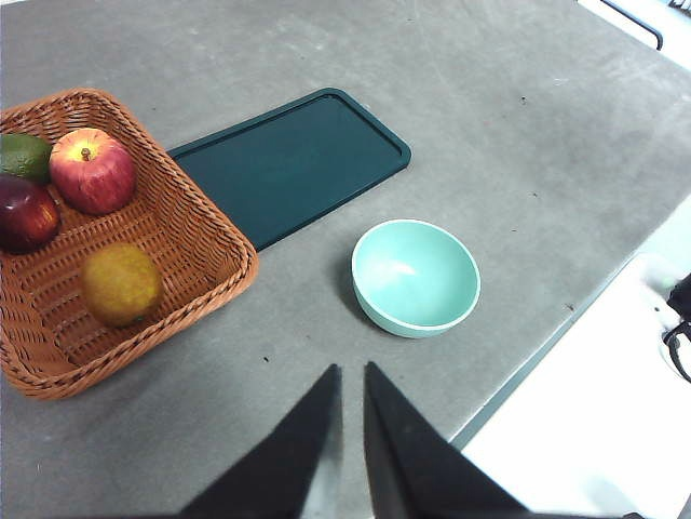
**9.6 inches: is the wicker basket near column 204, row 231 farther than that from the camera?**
yes

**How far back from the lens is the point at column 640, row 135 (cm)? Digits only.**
72.7

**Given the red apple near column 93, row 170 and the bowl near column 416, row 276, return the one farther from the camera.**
bowl

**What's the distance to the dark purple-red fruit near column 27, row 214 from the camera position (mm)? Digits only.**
409

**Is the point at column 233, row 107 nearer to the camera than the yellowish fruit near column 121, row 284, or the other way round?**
yellowish fruit near column 121, row 284

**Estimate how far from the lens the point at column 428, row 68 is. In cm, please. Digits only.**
73.6

